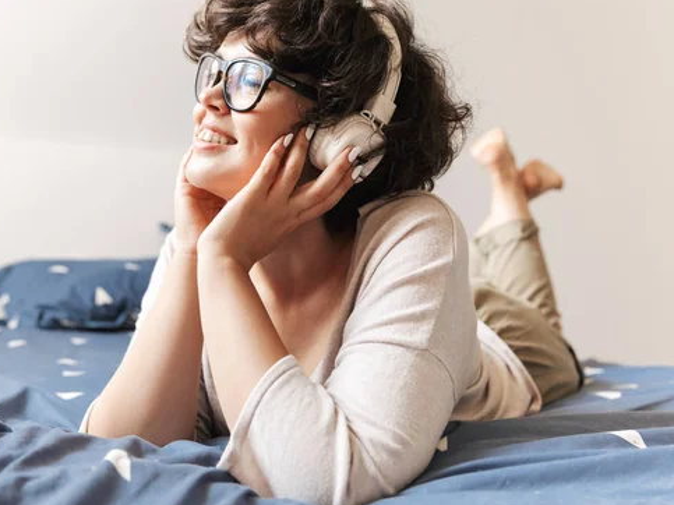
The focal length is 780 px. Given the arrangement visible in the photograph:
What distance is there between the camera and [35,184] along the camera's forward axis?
2.45 meters

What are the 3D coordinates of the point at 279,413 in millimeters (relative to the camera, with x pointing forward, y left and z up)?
(821, 61, -170)

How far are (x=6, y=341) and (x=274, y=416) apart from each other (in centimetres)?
134

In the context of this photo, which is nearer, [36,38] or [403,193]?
[403,193]

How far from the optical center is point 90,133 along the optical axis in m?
2.56

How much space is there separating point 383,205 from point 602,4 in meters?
2.45

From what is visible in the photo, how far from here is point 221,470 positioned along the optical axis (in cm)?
83

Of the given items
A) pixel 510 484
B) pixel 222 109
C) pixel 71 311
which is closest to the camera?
pixel 510 484

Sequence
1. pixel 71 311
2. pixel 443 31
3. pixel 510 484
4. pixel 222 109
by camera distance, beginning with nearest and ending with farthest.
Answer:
pixel 510 484
pixel 222 109
pixel 71 311
pixel 443 31

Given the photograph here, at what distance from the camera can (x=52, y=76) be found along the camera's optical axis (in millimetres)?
2497

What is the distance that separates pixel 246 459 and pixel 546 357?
36.2 inches

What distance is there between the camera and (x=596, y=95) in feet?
10.4

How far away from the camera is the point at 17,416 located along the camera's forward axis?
1.16 meters

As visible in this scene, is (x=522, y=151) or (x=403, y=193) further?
(x=522, y=151)

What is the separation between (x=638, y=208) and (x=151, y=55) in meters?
2.02

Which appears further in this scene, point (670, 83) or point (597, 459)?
point (670, 83)

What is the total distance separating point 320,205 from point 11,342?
1206 mm

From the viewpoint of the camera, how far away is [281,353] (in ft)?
2.86

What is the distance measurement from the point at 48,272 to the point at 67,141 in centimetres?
50

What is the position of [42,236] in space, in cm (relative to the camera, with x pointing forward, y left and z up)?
(245, 94, 5)

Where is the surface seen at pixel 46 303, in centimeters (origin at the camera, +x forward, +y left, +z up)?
(213, 80, -14)

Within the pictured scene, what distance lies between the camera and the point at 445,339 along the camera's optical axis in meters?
0.94

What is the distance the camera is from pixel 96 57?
254 centimetres
